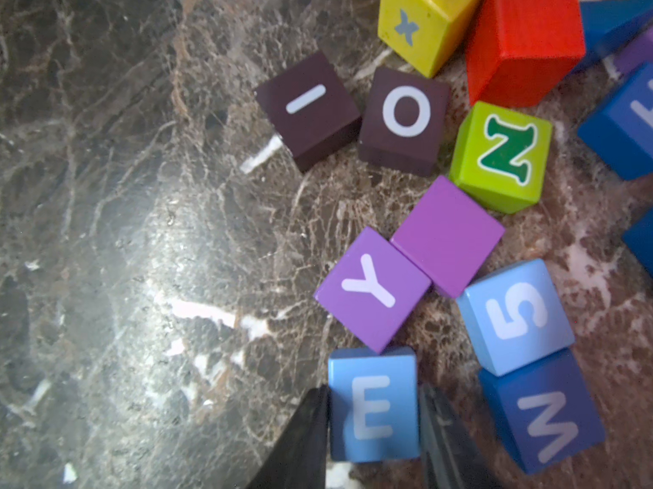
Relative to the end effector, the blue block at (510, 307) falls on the right.
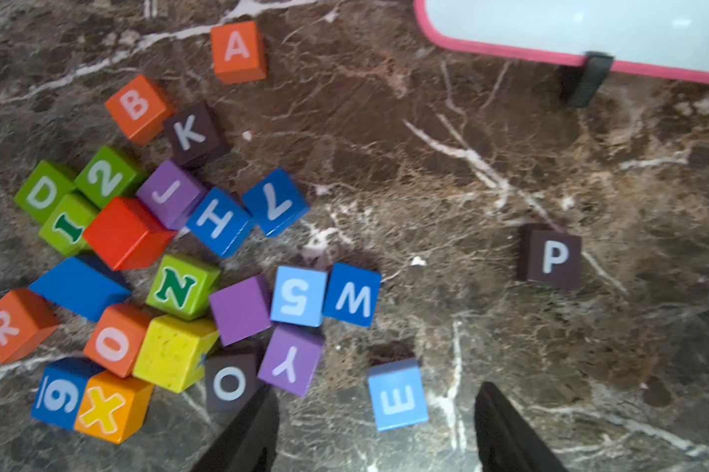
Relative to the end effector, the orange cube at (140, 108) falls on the left.
